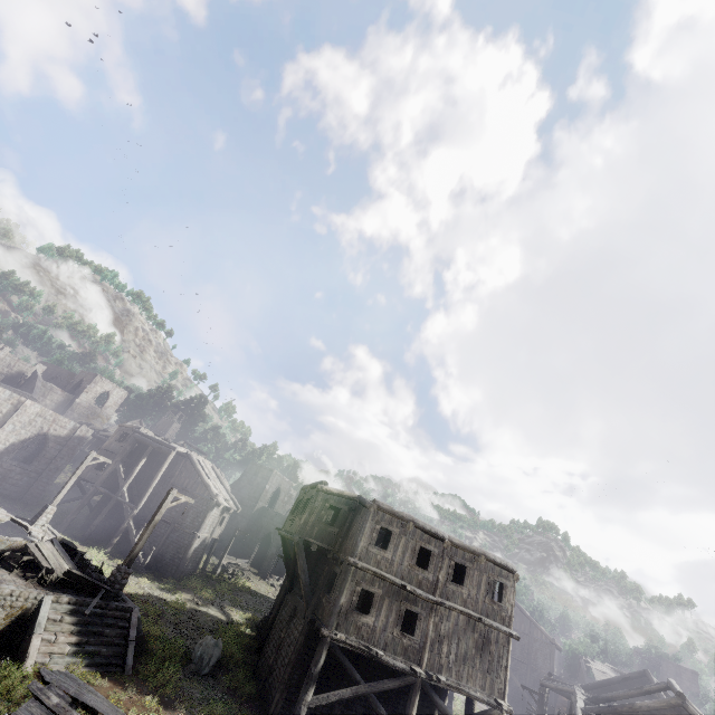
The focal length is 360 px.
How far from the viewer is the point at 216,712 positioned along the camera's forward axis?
13.3 metres

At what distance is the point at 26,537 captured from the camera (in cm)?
1555

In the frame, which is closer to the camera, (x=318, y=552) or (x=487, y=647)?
(x=487, y=647)

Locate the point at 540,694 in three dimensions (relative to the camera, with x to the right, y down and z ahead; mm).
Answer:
(12989, 23952, 25422)

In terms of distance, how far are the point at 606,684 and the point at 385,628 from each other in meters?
28.4

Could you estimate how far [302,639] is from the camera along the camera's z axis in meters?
16.5

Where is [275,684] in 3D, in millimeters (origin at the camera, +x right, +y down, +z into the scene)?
(-3736, 14868, 16266)

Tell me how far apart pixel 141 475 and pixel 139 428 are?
14.6 ft

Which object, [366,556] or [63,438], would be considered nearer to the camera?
[366,556]

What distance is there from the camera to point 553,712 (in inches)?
1634

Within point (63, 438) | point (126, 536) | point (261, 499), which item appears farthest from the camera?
point (261, 499)

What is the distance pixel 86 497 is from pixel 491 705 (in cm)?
3314

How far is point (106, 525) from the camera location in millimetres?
31734

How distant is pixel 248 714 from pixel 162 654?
4.70 metres

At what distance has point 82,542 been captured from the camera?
93.9 feet

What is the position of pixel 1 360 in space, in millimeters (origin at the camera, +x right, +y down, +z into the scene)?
(-51725, 406, 51969)

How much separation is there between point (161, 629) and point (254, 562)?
28.6 metres

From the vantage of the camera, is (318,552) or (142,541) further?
(318,552)

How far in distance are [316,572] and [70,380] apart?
67.8m

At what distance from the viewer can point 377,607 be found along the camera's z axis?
53.3ft

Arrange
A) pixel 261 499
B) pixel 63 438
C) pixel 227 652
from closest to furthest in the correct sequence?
1. pixel 227 652
2. pixel 63 438
3. pixel 261 499

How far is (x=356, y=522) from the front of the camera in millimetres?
18422

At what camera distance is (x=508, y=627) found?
18016mm
